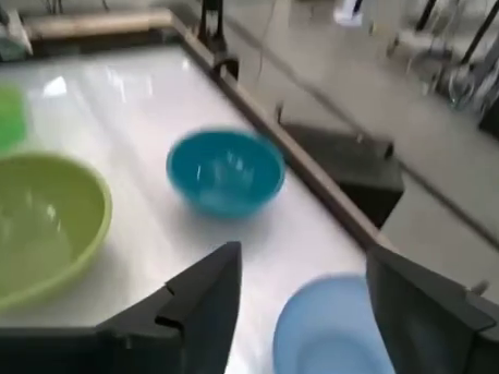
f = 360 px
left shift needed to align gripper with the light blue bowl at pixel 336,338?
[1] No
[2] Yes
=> 1
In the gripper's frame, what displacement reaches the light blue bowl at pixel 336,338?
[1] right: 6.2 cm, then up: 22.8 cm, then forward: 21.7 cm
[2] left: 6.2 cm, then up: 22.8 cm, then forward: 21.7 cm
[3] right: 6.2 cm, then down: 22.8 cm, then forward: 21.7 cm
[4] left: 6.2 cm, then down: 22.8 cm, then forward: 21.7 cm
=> 3
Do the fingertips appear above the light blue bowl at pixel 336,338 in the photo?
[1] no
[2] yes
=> 2
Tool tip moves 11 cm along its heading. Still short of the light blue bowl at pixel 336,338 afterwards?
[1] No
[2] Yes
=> 2
